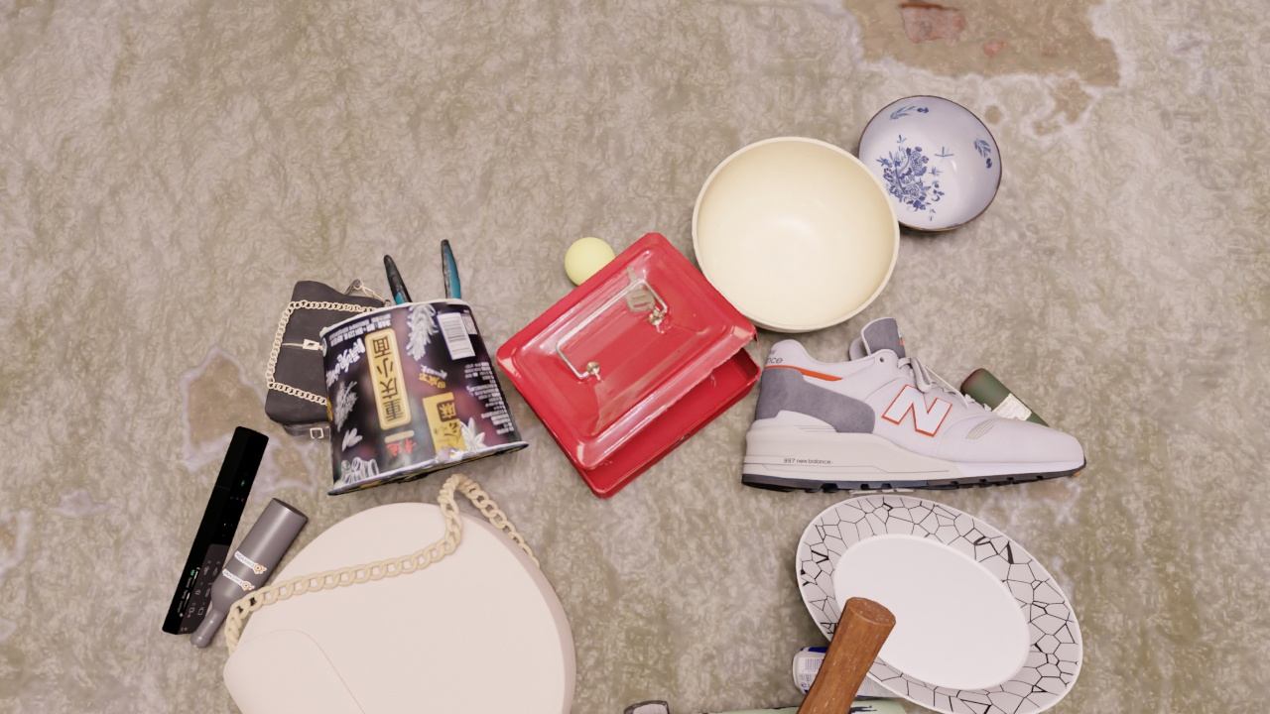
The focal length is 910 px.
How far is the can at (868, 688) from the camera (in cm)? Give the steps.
Edges: (795, 685), (896, 695)
Physical size ≈ 7.0 cm
Apparent size = √((896 − 795)² + (695 − 685)²) = 101 px
Depth = focal length × physical size / apparent size = 910 × 7.0 / 101 = 63.1 cm
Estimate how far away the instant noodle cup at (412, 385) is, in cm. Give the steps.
Edges: (328, 490), (520, 435)
Physical size ≈ 13.9 cm
Apparent size = √((520 − 328)² + (490 − 435)²) = 200 px
Depth = focal length × physical size / apparent size = 910 × 13.9 / 200 = 63.2 cm
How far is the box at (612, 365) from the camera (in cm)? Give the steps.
Edges: (546, 428), (723, 295)
Physical size ≈ 16.3 cm
Apparent size = √((723 − 546)² + (428 − 295)²) = 221 px
Depth = focal length × physical size / apparent size = 910 × 16.3 / 221 = 67.1 cm
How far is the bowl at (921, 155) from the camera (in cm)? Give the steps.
Edges: (857, 157), (1001, 157)
Physical size ≈ 11.4 cm
Apparent size = 1001 − 857 = 144 px
Depth = focal length × physical size / apparent size = 910 × 11.4 / 144 = 72.0 cm
